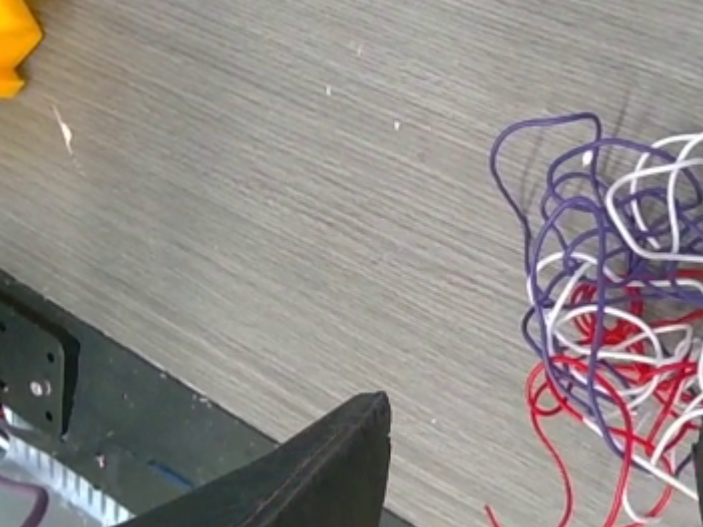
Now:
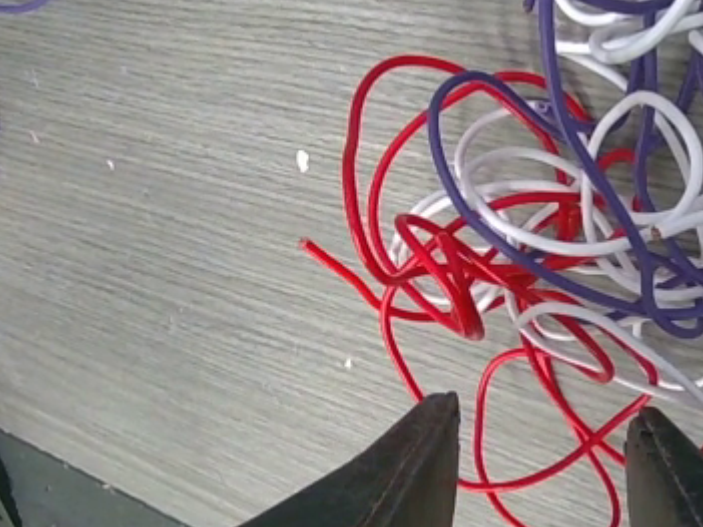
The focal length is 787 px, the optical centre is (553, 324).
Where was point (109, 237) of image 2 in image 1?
[356, 180]
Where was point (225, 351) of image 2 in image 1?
[426, 290]
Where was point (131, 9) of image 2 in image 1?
[487, 23]
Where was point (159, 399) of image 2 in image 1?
[325, 323]
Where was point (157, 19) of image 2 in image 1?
[507, 35]
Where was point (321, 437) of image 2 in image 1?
[486, 374]
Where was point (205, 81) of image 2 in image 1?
[527, 86]
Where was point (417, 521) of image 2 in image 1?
on the gripper
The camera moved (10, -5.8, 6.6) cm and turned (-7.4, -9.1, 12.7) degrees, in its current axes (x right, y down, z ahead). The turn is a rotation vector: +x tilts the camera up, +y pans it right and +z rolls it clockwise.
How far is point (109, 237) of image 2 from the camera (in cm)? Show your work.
Match in image 1: (356, 180)
Lens distortion: small
Without the rotation = (356, 180) rotated by (7.4, 9.1, -12.7) degrees = (442, 112)
Parallax in x = 442 − 109 = 333 px
Pixels from centre = 442 − 553 = -111 px
Depth = (focal length × move right − pixels from centre × move ahead) ÷ parallax = (787 × 10 − (-111) × 6.6) ÷ 333 = (7870 − (-732.6)) ÷ 333 = 8602.6 ÷ 333 = 25.8 cm
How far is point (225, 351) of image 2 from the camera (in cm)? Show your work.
Match in image 1: (426, 290)
Lens distortion: small
Without the rotation = (426, 290) rotated by (7.4, 9.1, -12.7) degrees = (535, 204)
Parallax in x = 535 − 225 = 310 px
Pixels from centre = 535 − 553 = -18 px
Depth = (focal length × move right − pixels from centre × move ahead) ÷ parallax = (787 × 10 − (-18) × 6.6) ÷ 310 = (7870 − (-118.8)) ÷ 310 = 7988.8 ÷ 310 = 25.8 cm
